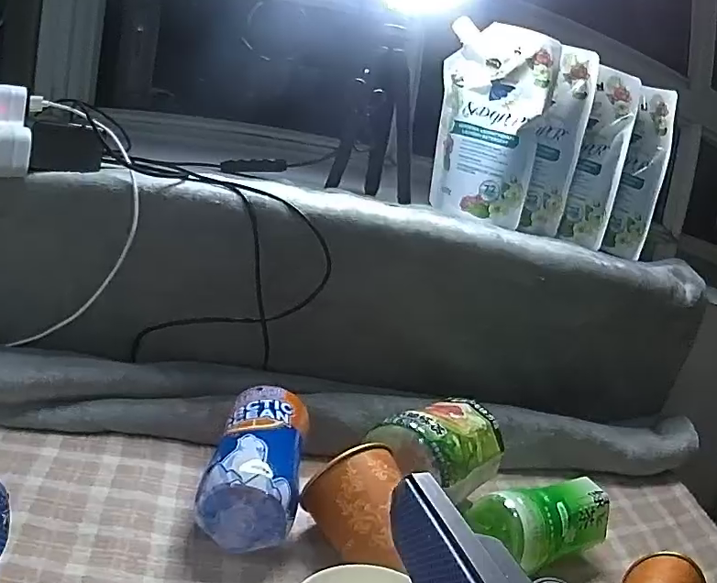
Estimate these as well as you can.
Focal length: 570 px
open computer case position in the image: Not visible.
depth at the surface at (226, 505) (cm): 31.7
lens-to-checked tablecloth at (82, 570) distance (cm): 27.8
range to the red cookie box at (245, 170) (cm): Not in this picture.
